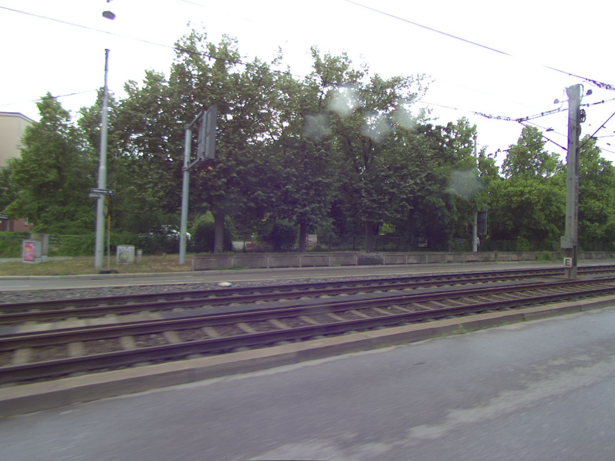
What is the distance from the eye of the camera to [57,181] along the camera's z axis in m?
24.8

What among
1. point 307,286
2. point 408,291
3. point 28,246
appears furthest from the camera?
point 28,246

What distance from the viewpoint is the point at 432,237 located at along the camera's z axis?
38.1 meters

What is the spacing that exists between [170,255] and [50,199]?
1027cm

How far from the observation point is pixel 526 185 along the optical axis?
3601 centimetres

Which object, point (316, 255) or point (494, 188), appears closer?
point (316, 255)

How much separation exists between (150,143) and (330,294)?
1573 cm

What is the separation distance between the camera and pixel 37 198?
2373 centimetres

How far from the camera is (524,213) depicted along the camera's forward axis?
42.1 meters

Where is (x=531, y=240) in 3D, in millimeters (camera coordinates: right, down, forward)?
(27736, 1231, 48546)

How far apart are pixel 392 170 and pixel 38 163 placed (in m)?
24.2

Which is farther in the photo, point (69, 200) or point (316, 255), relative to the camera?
point (69, 200)

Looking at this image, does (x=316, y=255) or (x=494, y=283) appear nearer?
(x=494, y=283)

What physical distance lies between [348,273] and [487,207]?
27930 millimetres

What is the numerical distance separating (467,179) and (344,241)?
12067mm

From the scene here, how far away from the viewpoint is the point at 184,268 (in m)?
18.7

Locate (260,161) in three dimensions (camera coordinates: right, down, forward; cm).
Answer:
(-323, -453, 2582)

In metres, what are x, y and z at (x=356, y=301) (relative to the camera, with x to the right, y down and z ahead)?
(1.10, 1.53, 8.55)

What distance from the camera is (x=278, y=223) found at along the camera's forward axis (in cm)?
2940

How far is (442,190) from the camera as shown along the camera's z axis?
2854cm

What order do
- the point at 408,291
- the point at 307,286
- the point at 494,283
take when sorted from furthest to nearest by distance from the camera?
the point at 494,283, the point at 307,286, the point at 408,291

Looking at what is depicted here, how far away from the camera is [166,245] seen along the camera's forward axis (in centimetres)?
2473

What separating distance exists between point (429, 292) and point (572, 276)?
903cm
